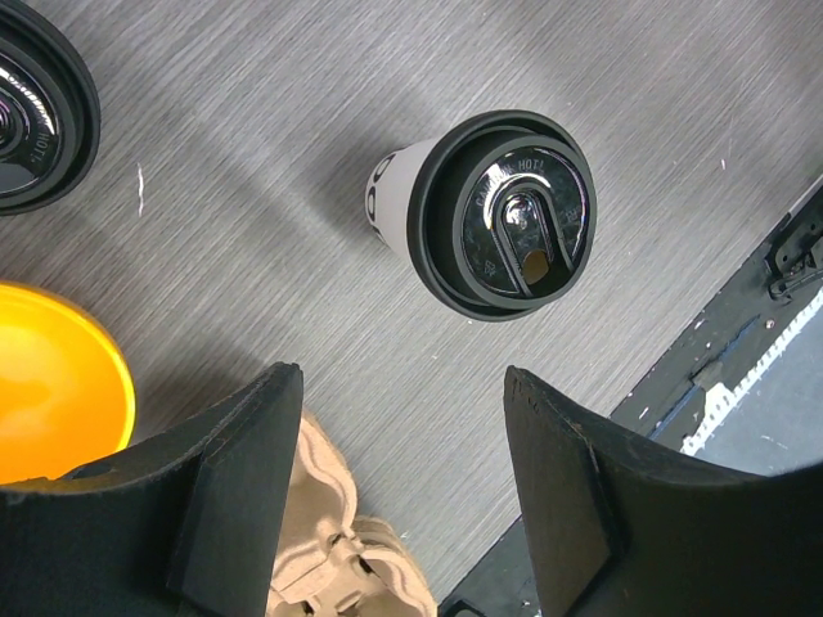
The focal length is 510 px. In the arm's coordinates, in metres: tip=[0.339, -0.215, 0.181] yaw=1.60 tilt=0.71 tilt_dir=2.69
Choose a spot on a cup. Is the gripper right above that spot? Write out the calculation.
Cup: at (486, 205)
Spot straight below the gripper: (299, 273)
Gap right in the picture ≈ 0.051 m
Gap up in the picture ≈ 0.046 m
Picture right, in the arm's axes = (cos(yaw), sin(yaw)) = (cos(1.60), sin(1.60)) = (-0.029, 1.000)
Picture up, in the arm's axes = (-sin(yaw), cos(yaw)) = (-1.000, -0.029)
Move = gap right × picture right + gap up × picture up = 0.051 × (-0.029, 1.000) + 0.046 × (-1.000, -0.029) = (-0.047, 0.050) m
Target = tip + move = (0.339, -0.215) + (-0.047, 0.050) = (0.292, -0.165) m
Distance to move = √((-0.047)² + 0.050²) = 0.069 m
Lined up (within 0.02 m)? 0.069 ≥ 0.02, so no
